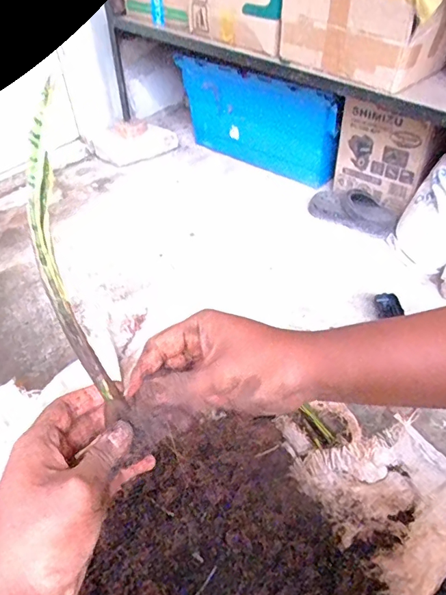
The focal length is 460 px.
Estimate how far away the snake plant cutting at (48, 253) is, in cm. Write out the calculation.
Edges: (37, 111), (110, 425)
Actual span ≈ 24.7 cm
Apparent span = √((110 − 37)² + (425 − 111)²) = 322 px
Distance = focal length × actual span ÷ apparent span = 460 × 24.7 ÷ 322 = 35.3 cm
